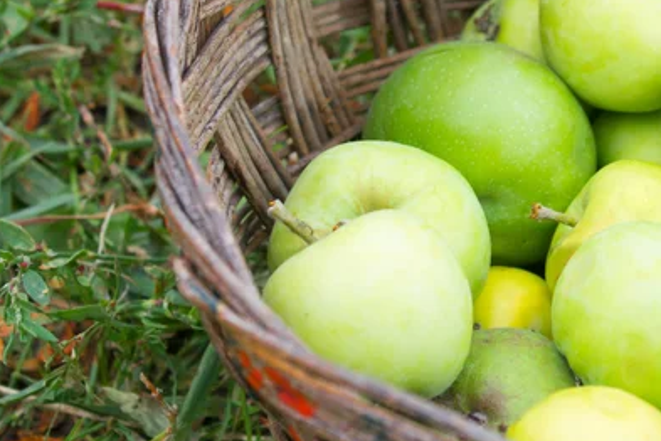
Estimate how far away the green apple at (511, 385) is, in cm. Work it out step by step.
Opposite edges: (453, 384), (576, 384)
Real span ~ 3.8 cm
Span in the image = 576 - 453 = 123 px
Focal length ~ 2490 px
Distance = focal length * real span / span in the image = 2490 * 3.8 / 123 = 76.9 cm
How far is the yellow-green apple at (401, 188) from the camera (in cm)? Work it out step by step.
Opposite edges: (269, 210), (490, 234)
Real span ~ 7.0 cm
Span in the image = sqrt((490 - 269)**2 + (234 - 210)**2) = 222 px
Distance = focal length * real span / span in the image = 2490 * 7.0 / 222 = 78.5 cm
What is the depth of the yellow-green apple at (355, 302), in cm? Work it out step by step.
Opposite edges: (309, 245), (451, 386)
Real span ~ 5.9 cm
Span in the image = sqrt((451 - 309)**2 + (386 - 245)**2) = 200 px
Distance = focal length * real span / span in the image = 2490 * 5.9 / 200 = 73.5 cm
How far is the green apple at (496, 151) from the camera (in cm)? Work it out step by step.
Opposite edges: (383, 82), (549, 244)
Real span ~ 7.7 cm
Span in the image = sqrt((549 - 383)**2 + (244 - 82)**2) = 232 px
Distance = focal length * real span / span in the image = 2490 * 7.7 / 232 = 82.6 cm
